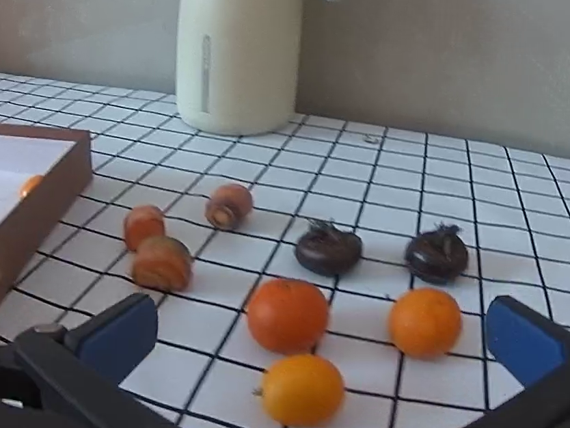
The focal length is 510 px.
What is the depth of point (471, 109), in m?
0.59
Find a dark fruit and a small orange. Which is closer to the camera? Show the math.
Dark fruit: at (436, 256), depth ≈ 31.8 cm
Small orange: at (424, 317), depth ≈ 25.1 cm
Comparison: 25.1 < 31.8
Closer: small orange
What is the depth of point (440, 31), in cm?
56.2
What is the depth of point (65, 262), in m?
0.31
